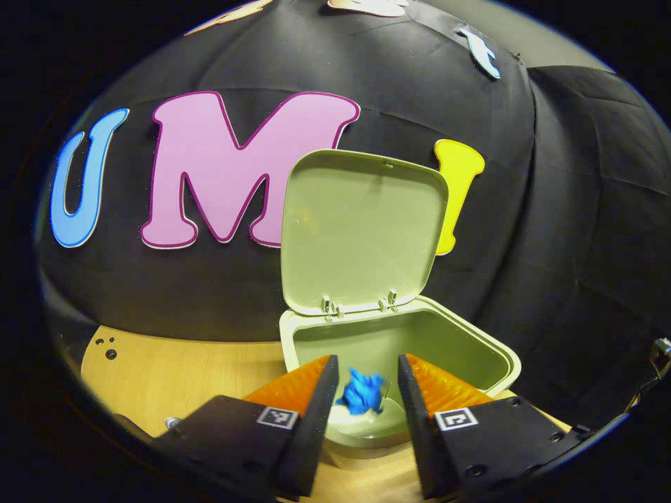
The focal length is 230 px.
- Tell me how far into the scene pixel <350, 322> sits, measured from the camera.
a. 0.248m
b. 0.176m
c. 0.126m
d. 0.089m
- a
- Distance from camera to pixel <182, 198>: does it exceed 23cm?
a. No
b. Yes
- b
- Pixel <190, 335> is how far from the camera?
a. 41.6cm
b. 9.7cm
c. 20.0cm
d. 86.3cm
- a
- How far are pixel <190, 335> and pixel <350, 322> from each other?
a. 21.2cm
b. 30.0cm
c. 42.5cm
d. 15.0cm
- c
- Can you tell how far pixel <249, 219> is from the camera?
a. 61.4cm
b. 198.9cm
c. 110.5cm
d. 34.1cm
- d
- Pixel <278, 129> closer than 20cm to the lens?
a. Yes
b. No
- b
